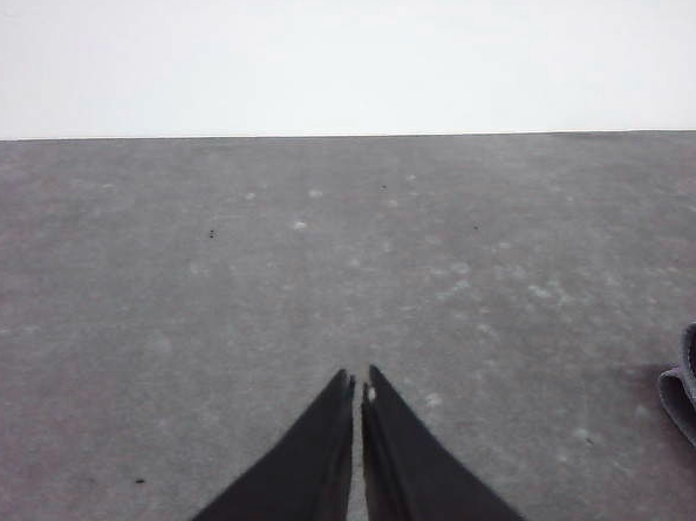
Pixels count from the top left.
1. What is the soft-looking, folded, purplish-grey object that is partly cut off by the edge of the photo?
It looks like a piece of folded cloth.
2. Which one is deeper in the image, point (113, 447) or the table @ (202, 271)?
the table @ (202, 271)
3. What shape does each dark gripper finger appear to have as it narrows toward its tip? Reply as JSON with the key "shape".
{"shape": "tapered"}
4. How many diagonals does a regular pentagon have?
A regular pentagon has five diagonals.
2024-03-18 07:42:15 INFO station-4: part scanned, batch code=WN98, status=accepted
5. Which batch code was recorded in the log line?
The recorded batch code was WN98.
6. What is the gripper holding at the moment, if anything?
The gripper isn't holding anything.
